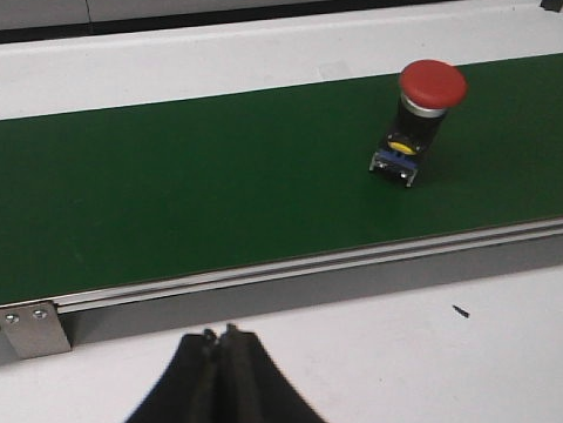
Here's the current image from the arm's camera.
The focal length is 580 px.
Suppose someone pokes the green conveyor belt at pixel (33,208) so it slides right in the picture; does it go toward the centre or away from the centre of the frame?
toward the centre
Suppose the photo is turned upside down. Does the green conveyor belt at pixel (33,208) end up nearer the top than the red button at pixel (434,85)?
yes
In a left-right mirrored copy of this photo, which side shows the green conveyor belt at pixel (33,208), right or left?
right
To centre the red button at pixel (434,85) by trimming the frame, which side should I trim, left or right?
left
